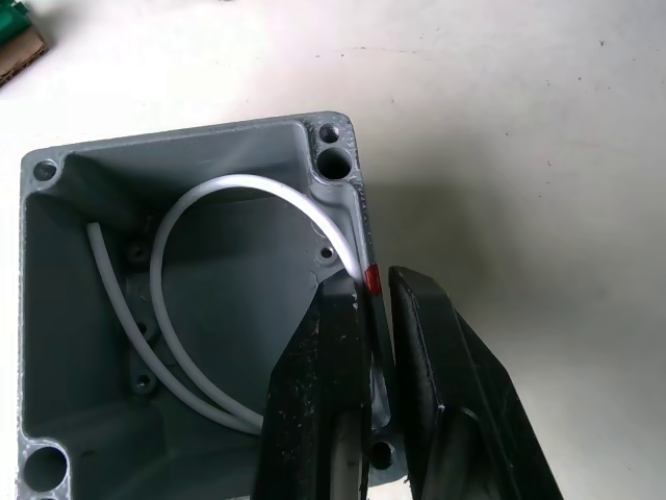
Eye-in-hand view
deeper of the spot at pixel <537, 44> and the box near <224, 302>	the spot at pixel <537, 44>
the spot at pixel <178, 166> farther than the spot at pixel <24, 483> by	2.4 centimetres
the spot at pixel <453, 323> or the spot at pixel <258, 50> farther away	the spot at pixel <258, 50>
